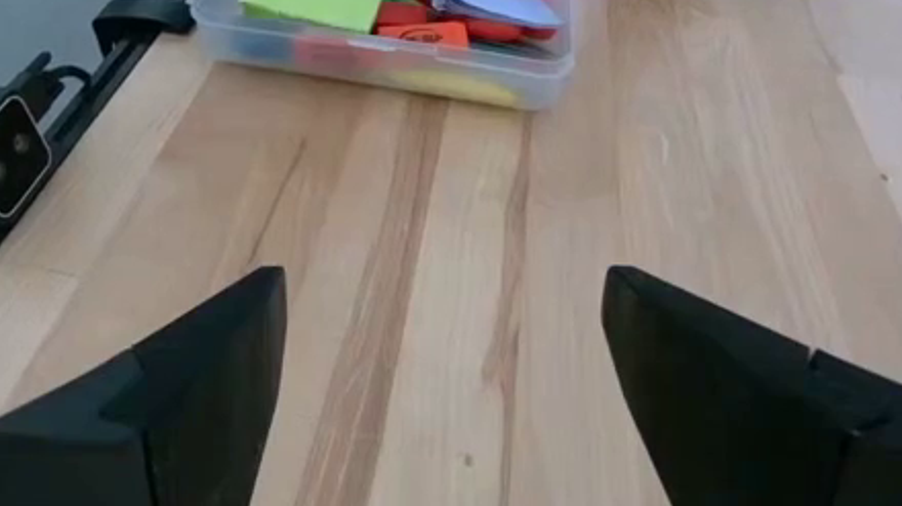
The forward offset of the orange block seen at (447, 33) from the gripper's fingertips along the gripper's pointing direction is 282 mm.
The side-to-side move that centers the gripper on the orange block seen at (447, 33) is 28 mm right.
In tool coordinates, the vertical delta from the gripper's pointing axis to the orange block seen at (447, 33) is 1 mm up.
